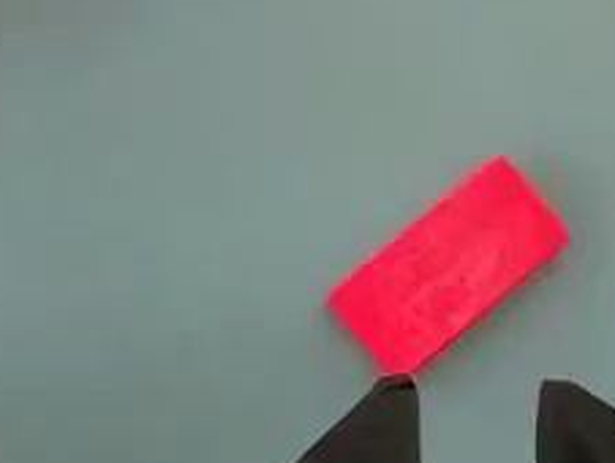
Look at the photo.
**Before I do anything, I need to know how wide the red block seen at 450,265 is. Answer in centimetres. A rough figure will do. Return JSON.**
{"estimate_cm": 3}

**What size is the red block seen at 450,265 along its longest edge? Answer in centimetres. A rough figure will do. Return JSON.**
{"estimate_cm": 6}

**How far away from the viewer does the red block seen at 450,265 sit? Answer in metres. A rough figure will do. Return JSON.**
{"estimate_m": 0.23}

